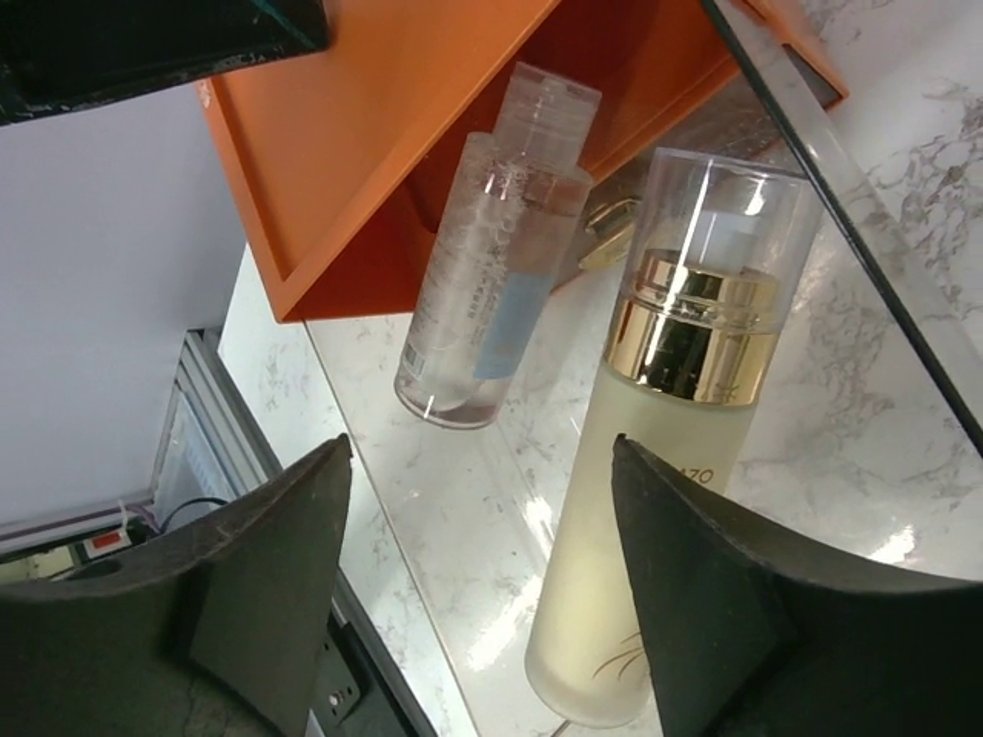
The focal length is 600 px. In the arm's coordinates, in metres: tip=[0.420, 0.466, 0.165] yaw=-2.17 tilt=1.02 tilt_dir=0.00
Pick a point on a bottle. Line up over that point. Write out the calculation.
Bottle: at (519, 191)
Going straight down, the gripper lands at: (713, 397)
Error right in the picture ~ -0.013 m
Error up in the picture ~ 0.071 m
Picture right, in the arm's axes = (cos(yaw), sin(yaw)) = (cos(-2.17), sin(-2.17)) = (-0.564, -0.826)
Picture up, in the arm's axes = (-sin(yaw), cos(yaw)) = (0.826, -0.564)
Move = error right * picture right + error up * picture up = -0.013 * (-0.564, -0.826) + 0.071 * (0.826, -0.564) = (0.066, -0.029) m
Target = tip + move = (0.420, 0.466) + (0.066, -0.029) = (0.486, 0.437) m
Length of the move = sqrt(0.066**2 + (-0.029)**2) = 0.072 m
Lined up before moving (within 0.02 m)? 0.072 >= 0.02, so no
